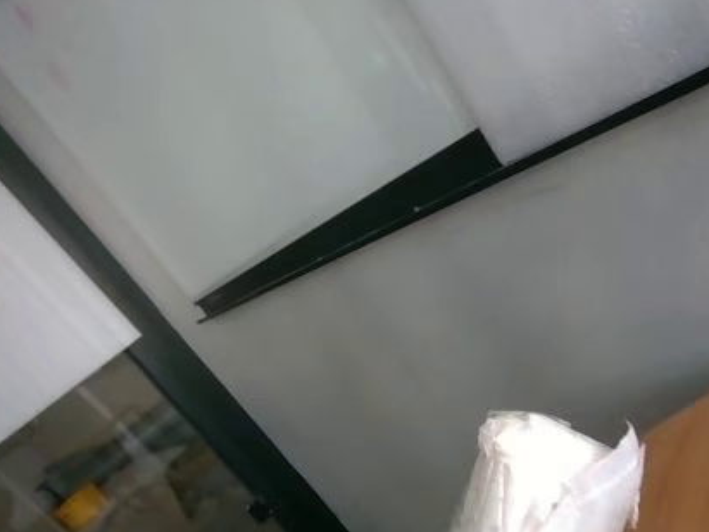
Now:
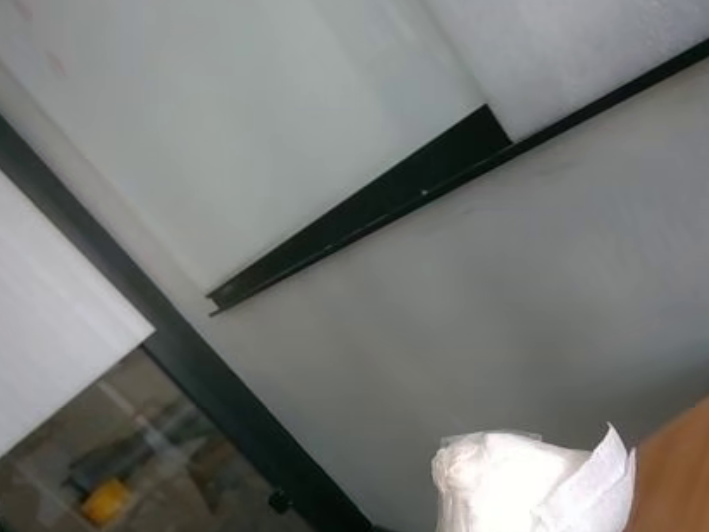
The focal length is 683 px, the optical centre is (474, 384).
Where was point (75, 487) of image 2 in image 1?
[49, 492]
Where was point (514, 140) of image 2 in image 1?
[504, 163]
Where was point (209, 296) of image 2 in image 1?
[197, 303]
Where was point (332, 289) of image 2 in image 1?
[321, 300]
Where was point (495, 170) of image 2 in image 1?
[486, 190]
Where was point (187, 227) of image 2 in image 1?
[179, 235]
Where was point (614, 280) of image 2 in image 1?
[596, 299]
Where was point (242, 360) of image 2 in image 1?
[227, 368]
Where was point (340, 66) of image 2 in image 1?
[339, 87]
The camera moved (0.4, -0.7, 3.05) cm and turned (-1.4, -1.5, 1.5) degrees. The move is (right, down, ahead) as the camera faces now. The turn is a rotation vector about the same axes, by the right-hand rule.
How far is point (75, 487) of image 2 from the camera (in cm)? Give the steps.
Match in image 1: (49, 492)
Lens distortion: small
Corrected for the turn = (49, 492) rotated by (1.4, 1.5, -1.5) degrees = (78, 484)
Disparity in x = 78 - 75 = 3 px, too small to triangulate
Depth ≈ 355.7 cm
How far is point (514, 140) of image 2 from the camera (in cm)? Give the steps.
Match in image 1: (504, 163)
Lens distortion: small
Corrected for the turn = (504, 163) rotated by (1.4, 1.5, -1.5) degrees = (516, 143)
Disparity in y = 143 - 140 = 3 px, too small to triangulate
Depth ≈ 65.6 cm
